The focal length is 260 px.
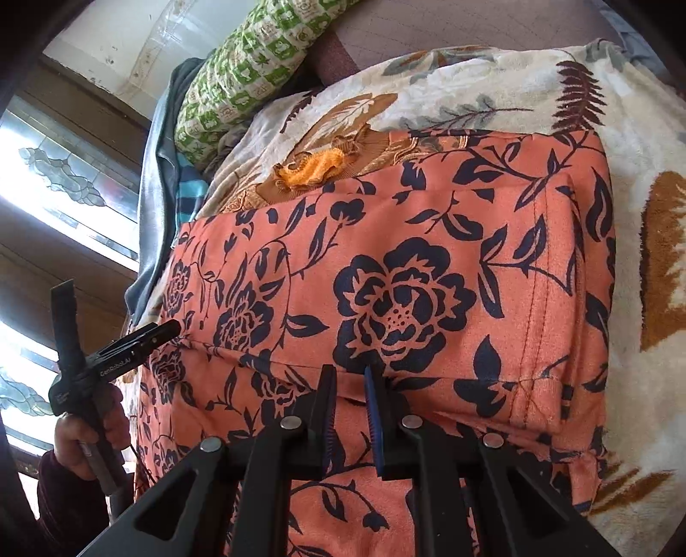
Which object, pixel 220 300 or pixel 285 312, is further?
pixel 220 300

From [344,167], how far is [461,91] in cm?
15.4

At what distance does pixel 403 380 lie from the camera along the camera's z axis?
0.118m

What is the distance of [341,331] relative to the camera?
14.3 centimetres

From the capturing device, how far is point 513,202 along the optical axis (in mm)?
109

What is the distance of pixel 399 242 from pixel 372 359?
65 millimetres

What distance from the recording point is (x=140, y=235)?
45.9 centimetres

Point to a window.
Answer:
(64, 180)

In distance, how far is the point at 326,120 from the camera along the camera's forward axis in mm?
294

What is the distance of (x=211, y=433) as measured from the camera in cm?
17.4

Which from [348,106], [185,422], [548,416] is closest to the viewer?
[548,416]

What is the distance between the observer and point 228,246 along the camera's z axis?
24.0 centimetres

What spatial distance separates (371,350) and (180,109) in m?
0.620

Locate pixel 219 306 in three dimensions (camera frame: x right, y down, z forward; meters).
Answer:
(-0.115, 0.005, 0.218)

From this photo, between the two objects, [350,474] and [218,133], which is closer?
[350,474]

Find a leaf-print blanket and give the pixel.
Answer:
(643, 128)

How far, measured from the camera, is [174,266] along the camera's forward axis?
305 millimetres

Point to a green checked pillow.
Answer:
[248,69]

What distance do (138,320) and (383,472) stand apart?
58.8 centimetres

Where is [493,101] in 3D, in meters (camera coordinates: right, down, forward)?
(0.133, -0.183, 0.161)
